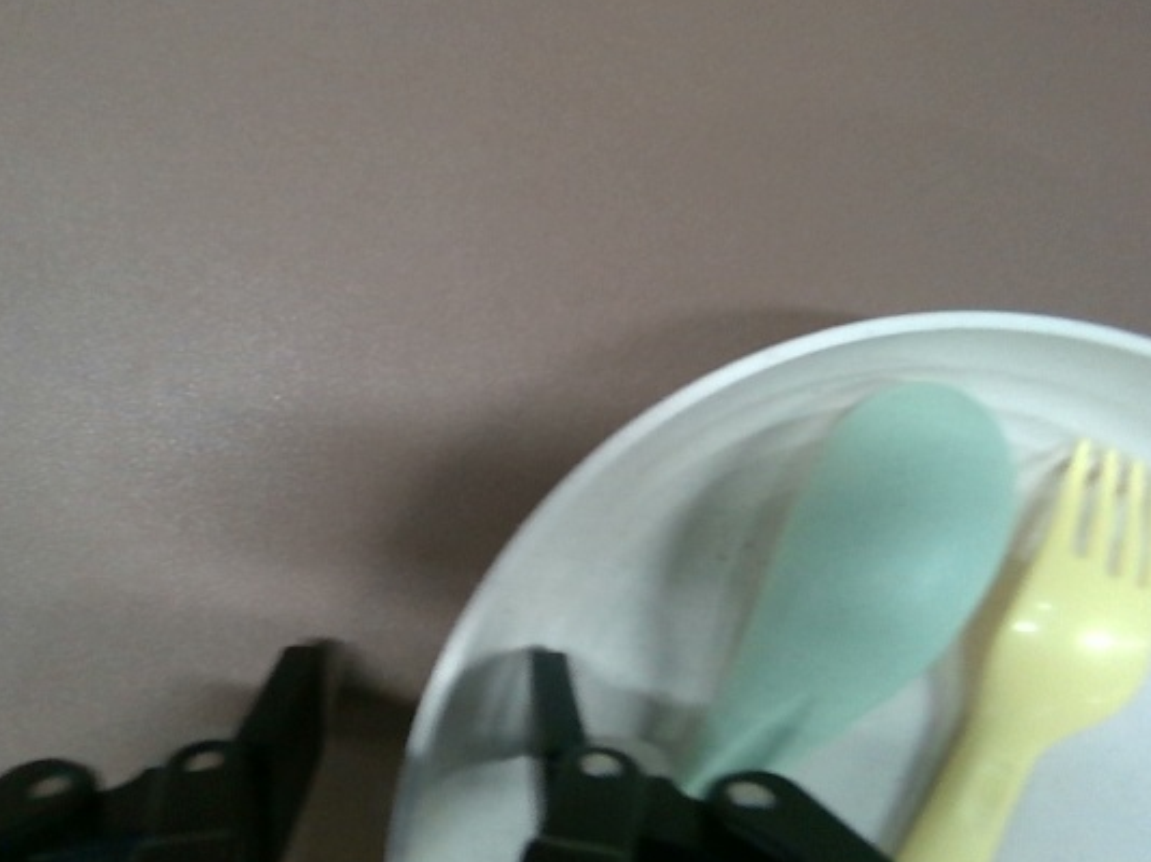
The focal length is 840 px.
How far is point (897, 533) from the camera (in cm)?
14.2
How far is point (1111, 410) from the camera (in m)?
0.155
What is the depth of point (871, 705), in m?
0.145
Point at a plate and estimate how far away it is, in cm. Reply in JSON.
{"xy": [636, 535], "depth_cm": 16.0}
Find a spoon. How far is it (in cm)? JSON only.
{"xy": [867, 574], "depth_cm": 14.1}
